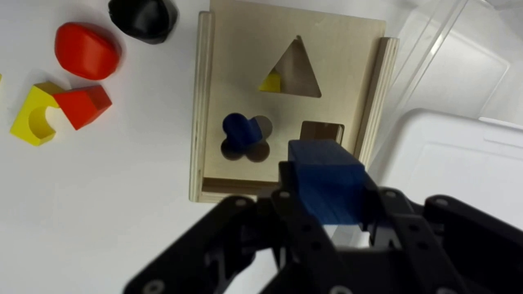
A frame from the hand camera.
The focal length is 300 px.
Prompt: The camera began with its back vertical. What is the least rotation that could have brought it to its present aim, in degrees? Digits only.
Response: 69

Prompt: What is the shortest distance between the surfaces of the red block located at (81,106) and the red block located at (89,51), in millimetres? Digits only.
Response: 11

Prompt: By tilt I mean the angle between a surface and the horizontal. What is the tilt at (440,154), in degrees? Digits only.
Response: 3

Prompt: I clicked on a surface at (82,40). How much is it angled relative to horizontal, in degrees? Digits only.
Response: 7

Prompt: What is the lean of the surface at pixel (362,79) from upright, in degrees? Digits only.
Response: 89

